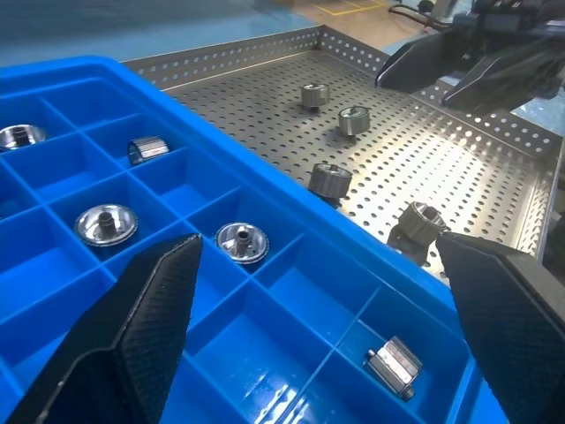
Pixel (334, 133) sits 40 cm from the camera.
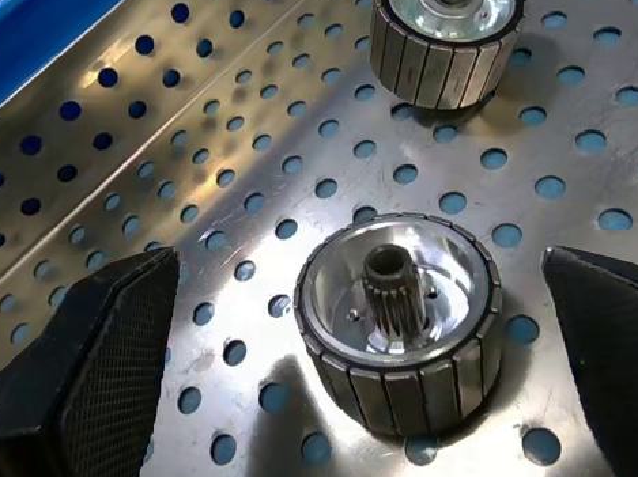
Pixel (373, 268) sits 9 cm from the camera.
